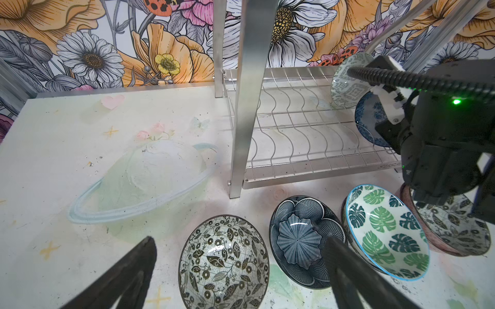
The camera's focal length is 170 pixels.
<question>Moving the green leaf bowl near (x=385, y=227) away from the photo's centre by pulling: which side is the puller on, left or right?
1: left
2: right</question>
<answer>2</answer>
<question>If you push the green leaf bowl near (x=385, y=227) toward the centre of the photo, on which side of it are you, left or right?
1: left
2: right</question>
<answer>2</answer>
